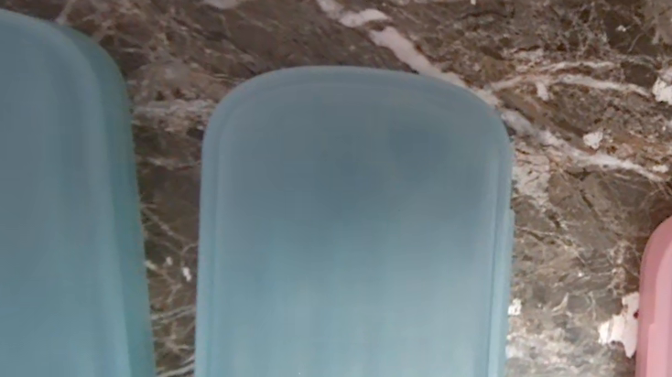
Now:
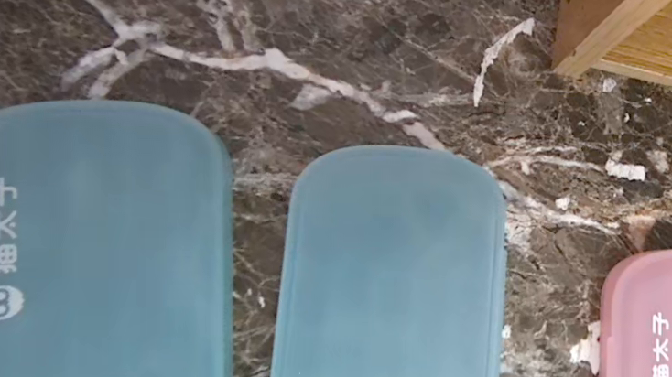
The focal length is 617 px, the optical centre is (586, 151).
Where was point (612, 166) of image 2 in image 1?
[662, 88]
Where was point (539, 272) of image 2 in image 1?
[560, 231]
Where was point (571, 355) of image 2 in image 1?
[600, 334]
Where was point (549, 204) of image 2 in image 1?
[575, 141]
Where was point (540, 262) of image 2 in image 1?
[561, 218]
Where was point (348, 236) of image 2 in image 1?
[291, 195]
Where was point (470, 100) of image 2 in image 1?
out of view
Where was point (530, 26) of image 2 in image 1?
out of view
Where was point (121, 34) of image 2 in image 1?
out of view
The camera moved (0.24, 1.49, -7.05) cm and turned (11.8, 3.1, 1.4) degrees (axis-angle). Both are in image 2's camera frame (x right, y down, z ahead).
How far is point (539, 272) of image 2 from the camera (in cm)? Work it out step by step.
In image 1: (560, 231)
Lens distortion: small, but non-square pixels can throw off triangulation
Estimated depth ~ 24.8 cm
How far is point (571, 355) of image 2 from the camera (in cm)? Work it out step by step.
In image 1: (600, 334)
Lens distortion: small, but non-square pixels can throw off triangulation
Estimated depth ~ 24.8 cm
